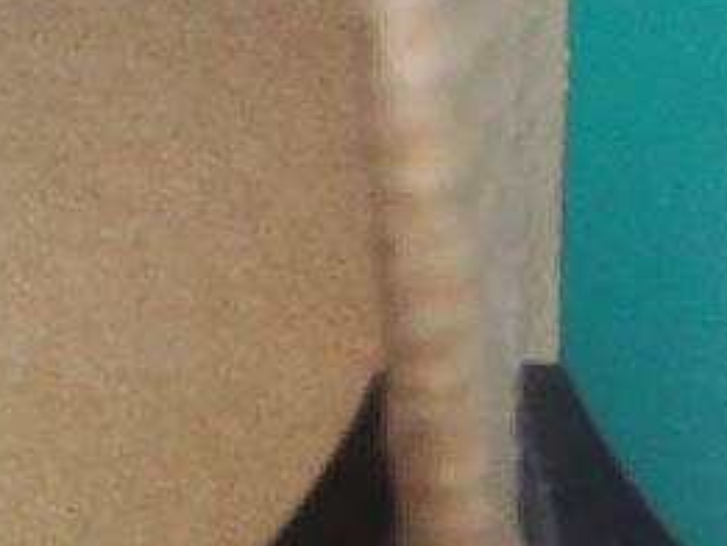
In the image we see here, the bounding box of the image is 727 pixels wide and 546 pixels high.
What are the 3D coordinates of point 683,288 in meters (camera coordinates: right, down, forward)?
(0.091, 0.005, 0.389)

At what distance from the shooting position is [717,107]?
1.337ft

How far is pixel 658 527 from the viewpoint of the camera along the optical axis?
0.09 meters

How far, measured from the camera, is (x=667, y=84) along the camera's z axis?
1.374ft

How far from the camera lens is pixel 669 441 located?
373 mm

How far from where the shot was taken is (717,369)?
1.230ft

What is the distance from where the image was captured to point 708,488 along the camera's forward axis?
1.191 ft

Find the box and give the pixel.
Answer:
(68,126)

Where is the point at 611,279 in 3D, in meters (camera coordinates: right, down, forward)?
(0.072, 0.002, 0.400)

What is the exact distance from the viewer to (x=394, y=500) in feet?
0.31

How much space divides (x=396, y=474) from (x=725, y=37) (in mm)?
348

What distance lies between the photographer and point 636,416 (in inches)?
14.95
